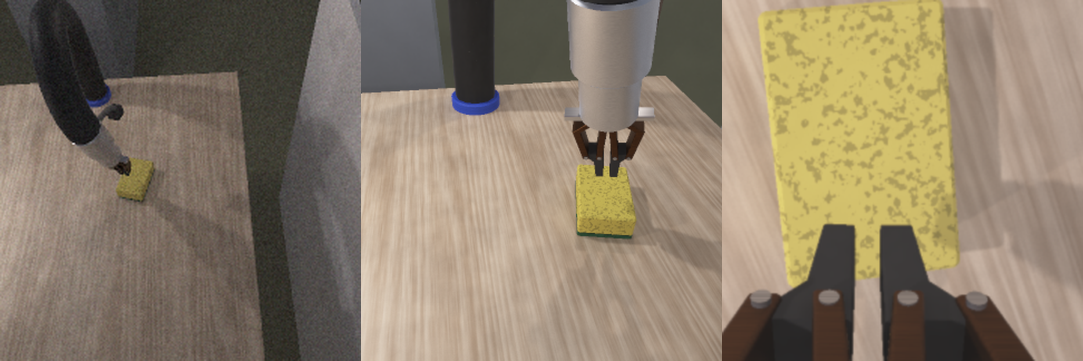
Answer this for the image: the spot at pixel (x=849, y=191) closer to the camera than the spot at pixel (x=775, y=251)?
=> yes
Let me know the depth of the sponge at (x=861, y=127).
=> 19.4 centimetres
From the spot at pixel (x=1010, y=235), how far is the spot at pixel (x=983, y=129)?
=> 5.4 centimetres
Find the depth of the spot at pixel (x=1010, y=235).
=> 25.5 centimetres
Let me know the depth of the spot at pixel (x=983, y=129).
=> 24.1 centimetres
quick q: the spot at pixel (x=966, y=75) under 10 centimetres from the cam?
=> no
